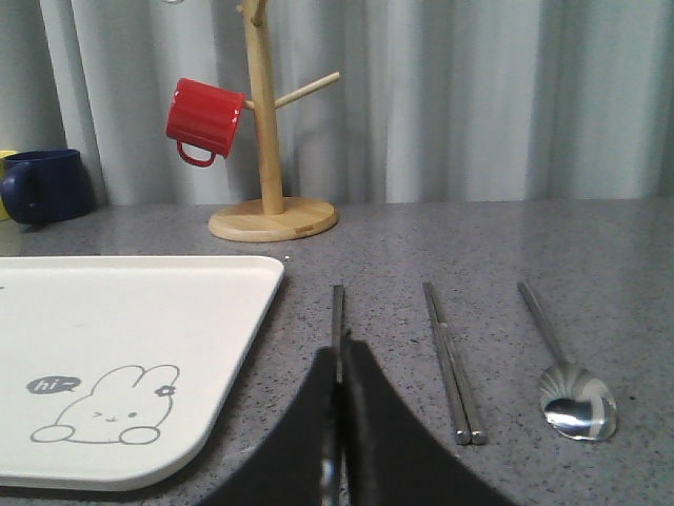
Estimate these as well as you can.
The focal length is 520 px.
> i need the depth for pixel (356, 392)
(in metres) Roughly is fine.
0.09 metres
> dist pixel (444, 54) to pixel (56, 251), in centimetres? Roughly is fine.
48 centimetres
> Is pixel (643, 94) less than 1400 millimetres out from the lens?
yes
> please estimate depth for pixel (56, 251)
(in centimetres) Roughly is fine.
54 centimetres
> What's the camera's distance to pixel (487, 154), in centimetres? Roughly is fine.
65 centimetres
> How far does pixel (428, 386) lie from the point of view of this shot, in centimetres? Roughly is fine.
30 centimetres
